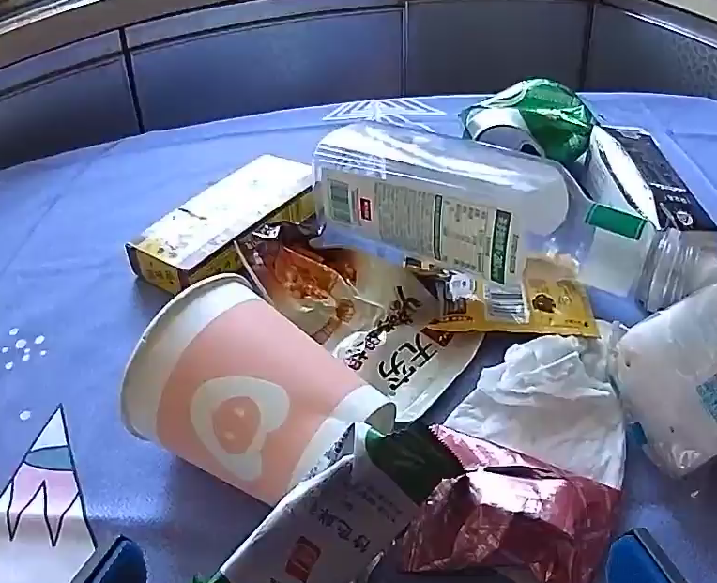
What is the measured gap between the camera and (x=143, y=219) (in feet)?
1.276

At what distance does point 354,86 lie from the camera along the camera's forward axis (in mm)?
810

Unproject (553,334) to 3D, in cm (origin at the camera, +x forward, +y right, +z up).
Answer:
(26.4, 9.2, -1.9)

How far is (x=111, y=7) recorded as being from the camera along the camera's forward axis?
599 millimetres

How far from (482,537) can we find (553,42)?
0.949 meters

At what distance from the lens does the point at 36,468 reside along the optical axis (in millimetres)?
232

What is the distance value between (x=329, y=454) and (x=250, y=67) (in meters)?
0.679

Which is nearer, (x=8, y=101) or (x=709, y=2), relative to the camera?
(x=8, y=101)

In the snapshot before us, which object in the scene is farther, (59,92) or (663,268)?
(59,92)

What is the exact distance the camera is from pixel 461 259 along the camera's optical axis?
28.5 cm

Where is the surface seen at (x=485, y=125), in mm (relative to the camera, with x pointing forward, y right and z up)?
(355, 80, 108)

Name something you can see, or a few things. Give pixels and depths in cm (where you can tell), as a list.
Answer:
- red foil wrapper (513,520): 18.0 cm
- white plastic pack (710,370): 20.4 cm
- clear plastic bottle (466,220)
- pink paper cup (241,398): 18.7 cm
- yellow box (222,220): 32.6 cm
- green can (537,121): 34.8 cm

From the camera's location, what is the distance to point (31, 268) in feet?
1.176

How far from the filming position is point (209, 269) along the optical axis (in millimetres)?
304

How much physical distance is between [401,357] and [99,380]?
15.2 cm

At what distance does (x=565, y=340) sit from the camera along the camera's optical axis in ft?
0.835

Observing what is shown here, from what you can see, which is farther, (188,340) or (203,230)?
(203,230)

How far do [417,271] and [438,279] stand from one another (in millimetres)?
13
